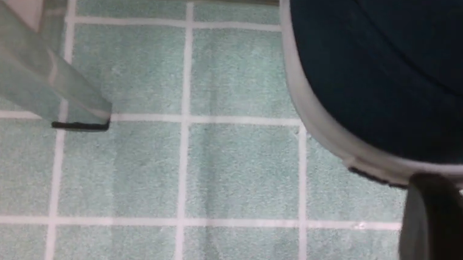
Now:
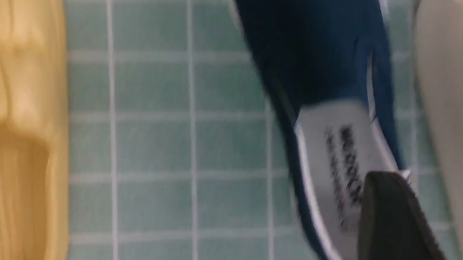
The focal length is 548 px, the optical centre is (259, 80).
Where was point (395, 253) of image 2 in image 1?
on the gripper
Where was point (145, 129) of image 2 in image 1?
out of view
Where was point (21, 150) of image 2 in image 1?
out of view
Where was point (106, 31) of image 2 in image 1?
out of view
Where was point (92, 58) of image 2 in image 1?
out of view
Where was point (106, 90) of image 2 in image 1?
out of view
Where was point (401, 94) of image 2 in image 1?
out of view
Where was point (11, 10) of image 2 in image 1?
out of view
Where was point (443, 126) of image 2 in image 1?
out of view
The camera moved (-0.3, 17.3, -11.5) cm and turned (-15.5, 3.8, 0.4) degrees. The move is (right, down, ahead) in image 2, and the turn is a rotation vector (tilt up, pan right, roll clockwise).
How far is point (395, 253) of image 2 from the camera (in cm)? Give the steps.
Match in image 1: it moves with the camera, so can't triangulate
Estimated depth ≈ 8.6 cm
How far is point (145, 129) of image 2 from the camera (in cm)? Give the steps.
Match in image 1: out of view, so can't triangulate
Estimated depth ≈ 33.2 cm
